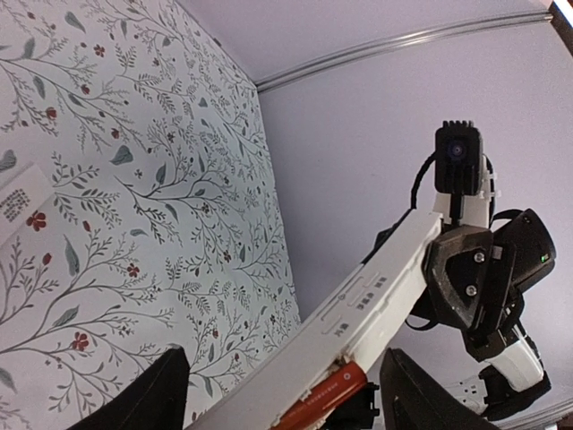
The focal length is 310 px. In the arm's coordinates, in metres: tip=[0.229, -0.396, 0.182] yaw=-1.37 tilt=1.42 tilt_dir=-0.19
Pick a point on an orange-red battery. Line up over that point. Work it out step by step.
Orange-red battery: at (327, 394)
Going straight down, the gripper lands at: (285, 368)
Offset right in the image ≈ 0.003 m
Offset up in the image ≈ -0.009 m
Image right, in the arm's axes = (cos(yaw), sin(yaw)) = (cos(-1.37), sin(-1.37)) = (0.199, -0.980)
Image up, in the arm's axes = (-sin(yaw), cos(yaw)) = (0.980, 0.199)
Move = offset right * image right + offset up * image up = 0.003 * (0.199, -0.980) + (-0.009) * (0.980, 0.199) = (-0.008, -0.005) m
Goal = tip + move = (0.229, -0.396) + (-0.008, -0.005) = (0.221, -0.401) m
Length of the move = sqrt((-0.008)^2 + (-0.005)^2) = 0.009 m
Already lined up (within 0.02 m)? 0.009 < 0.02, so yes
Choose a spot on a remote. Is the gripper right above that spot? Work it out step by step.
Remote: at (367, 305)
Going straight down, the gripper lands at: (285, 368)
Offset right in the image ≈ 0.010 m
Offset up in the image ≈ 0.024 m
Image right, in the arm's axes = (cos(yaw), sin(yaw)) = (cos(-1.37), sin(-1.37)) = (0.199, -0.980)
Image up, in the arm's axes = (-sin(yaw), cos(yaw)) = (0.980, 0.199)
Move = offset right * image right + offset up * image up = 0.010 * (0.199, -0.980) + 0.024 * (0.980, 0.199) = (0.026, -0.005) m
Goal = tip + move = (0.229, -0.396) + (0.026, -0.005) = (0.255, -0.401) m
Length of the move = sqrt(0.026^2 + (-0.005)^2) = 0.026 m
Lined up (within 0.02 m)? 0.026 >= 0.02, so no
